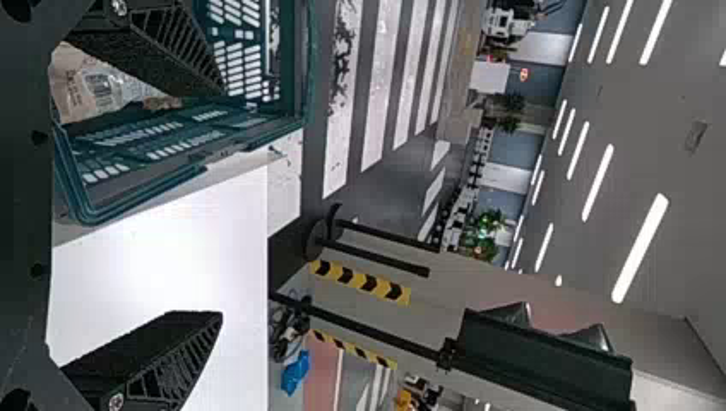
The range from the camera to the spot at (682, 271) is 2.87 meters.
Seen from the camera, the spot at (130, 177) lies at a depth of 0.28 meters.
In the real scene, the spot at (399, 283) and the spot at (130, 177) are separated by 2.61 meters, point to point.
